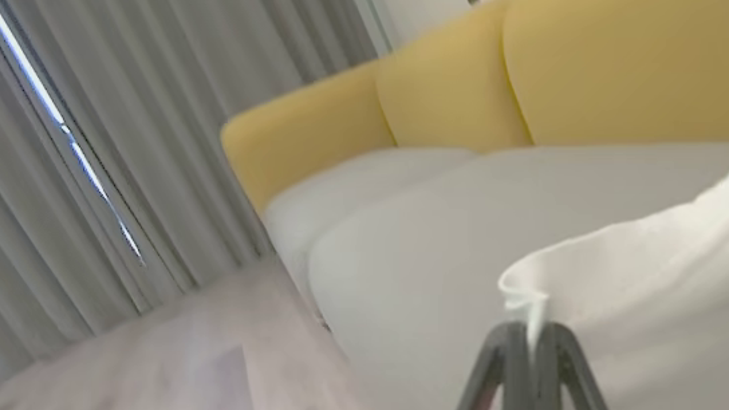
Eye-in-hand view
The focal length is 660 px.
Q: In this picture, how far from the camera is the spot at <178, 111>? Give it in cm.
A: about 345.2 cm
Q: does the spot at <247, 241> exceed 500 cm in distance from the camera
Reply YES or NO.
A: NO
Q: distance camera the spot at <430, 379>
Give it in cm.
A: about 61.8 cm
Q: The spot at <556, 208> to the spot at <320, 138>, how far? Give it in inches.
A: about 76.0 in
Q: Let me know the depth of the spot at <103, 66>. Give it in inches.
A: about 133.2 in
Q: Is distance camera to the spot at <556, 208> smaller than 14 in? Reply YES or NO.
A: NO
